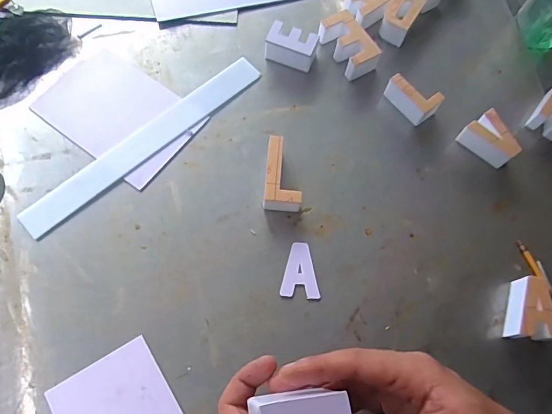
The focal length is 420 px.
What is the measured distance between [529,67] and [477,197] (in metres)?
0.31

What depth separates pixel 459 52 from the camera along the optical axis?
2.680 ft

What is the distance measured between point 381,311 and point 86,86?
0.60m

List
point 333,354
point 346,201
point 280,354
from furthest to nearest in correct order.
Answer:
point 346,201 > point 280,354 > point 333,354

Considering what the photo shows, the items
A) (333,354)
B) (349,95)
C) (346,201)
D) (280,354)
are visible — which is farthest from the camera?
(349,95)

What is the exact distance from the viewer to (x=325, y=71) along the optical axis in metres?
0.78

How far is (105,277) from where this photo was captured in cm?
60.7

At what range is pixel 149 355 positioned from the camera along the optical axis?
1.873ft

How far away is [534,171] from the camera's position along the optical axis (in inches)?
28.25

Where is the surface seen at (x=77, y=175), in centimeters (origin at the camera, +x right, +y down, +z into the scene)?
(-31.3, -4.9, 65.9)

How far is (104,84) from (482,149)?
0.64 m

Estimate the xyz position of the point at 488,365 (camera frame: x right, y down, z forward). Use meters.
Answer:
(0.297, 0.222, 0.595)

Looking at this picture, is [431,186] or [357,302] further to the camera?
[431,186]

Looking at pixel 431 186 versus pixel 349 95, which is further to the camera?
pixel 349 95

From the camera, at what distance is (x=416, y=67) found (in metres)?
0.80

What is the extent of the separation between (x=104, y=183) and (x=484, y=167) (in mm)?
615

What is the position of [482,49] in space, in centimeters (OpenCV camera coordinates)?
(39.0, -29.9, 82.2)

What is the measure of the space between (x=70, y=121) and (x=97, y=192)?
138mm

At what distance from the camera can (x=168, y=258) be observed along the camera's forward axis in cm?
62.4

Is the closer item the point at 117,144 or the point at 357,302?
the point at 357,302

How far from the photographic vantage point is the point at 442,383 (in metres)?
0.25

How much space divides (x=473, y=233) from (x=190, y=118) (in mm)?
490

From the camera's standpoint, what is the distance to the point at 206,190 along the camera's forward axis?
66.3 centimetres
